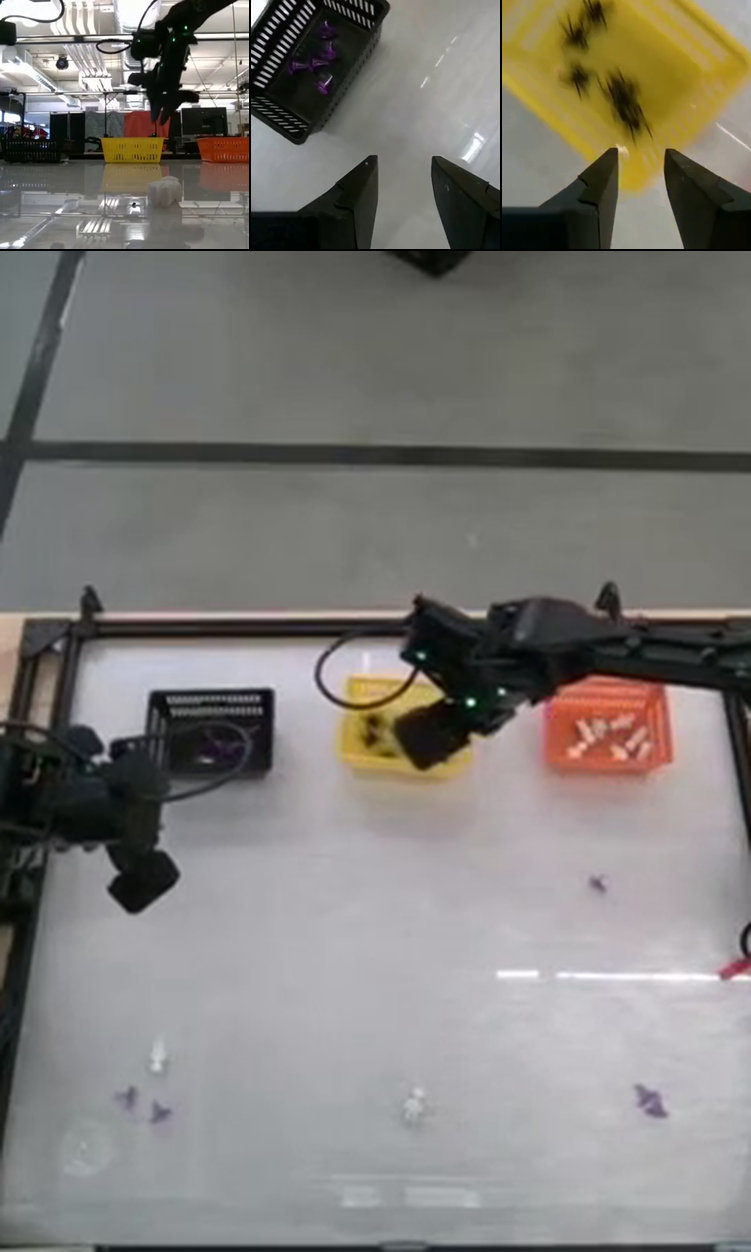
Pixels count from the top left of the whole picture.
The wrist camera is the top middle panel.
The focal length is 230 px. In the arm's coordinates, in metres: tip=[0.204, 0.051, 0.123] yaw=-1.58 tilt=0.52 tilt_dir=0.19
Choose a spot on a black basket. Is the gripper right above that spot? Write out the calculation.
Black basket: pixel (304, 66)
Spot straight below the gripper: (409, 163)
Error right in the image ≈ -0.120 m
Error up in the image ≈ 0.114 m
Image right, in the arm's axes = (cos(yaw), sin(yaw)) = (cos(-1.58), sin(-1.58)) = (-0.009, -1.000)
Image up, in the arm's axes = (-sin(yaw), cos(yaw)) = (1.000, -0.009)
Move = error right × image right + error up × image up = -0.120 × (-0.009, -1.000) + 0.114 × (1.000, -0.009) = (0.115, 0.119) m
Goal = tip + move = (0.204, 0.051) + (0.115, 0.119) = (0.319, 0.170) m
Length of the move = √(0.115² + 0.119²) = 0.165 m
Lined up (within 0.02 m)? 0.165 ≥ 0.02, so no
